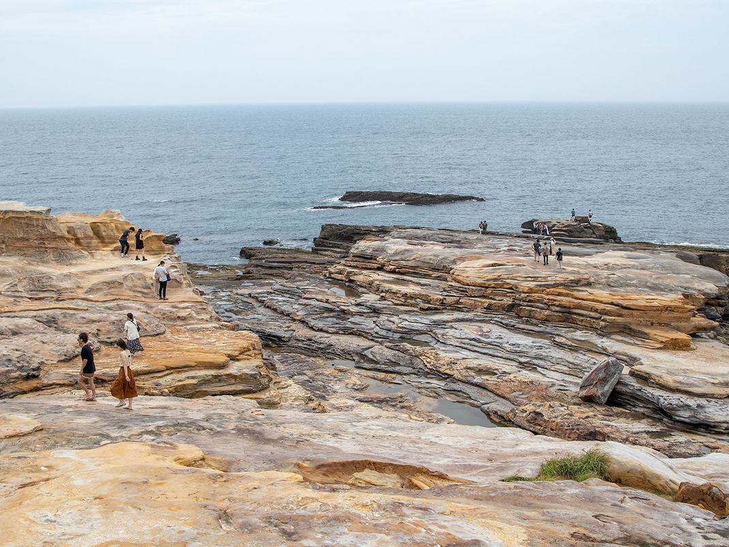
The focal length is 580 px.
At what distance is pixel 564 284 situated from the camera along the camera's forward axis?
30457 mm

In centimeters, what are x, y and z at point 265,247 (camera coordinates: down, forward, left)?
(-241, 5440, 931)

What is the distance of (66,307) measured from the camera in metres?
20.4

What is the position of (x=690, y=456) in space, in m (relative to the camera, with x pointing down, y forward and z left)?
(5.74, 18.28, -10.24)

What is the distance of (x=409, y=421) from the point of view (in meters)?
18.6

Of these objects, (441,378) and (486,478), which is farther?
(441,378)

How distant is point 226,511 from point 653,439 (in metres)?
16.8

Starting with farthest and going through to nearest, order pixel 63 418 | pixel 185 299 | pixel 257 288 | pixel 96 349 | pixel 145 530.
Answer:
pixel 257 288, pixel 185 299, pixel 96 349, pixel 63 418, pixel 145 530

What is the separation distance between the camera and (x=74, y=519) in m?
7.39

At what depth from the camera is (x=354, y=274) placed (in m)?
38.2

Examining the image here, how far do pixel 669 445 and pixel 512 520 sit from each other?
13.7 metres

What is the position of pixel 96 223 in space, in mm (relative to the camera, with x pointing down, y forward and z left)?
(-2492, 29069, 13483)

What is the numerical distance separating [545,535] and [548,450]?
673 cm

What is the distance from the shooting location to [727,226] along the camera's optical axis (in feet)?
227

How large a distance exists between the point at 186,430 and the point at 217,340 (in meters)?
8.69

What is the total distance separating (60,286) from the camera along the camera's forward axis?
22441mm

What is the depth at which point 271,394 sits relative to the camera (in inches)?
759

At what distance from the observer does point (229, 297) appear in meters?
36.0

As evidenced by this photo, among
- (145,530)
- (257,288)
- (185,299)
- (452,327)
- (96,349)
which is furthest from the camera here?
(257,288)

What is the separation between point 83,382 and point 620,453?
12884 mm

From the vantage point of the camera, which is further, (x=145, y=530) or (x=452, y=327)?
(x=452, y=327)

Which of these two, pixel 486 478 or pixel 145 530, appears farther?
pixel 486 478

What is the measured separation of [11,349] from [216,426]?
24.1 ft
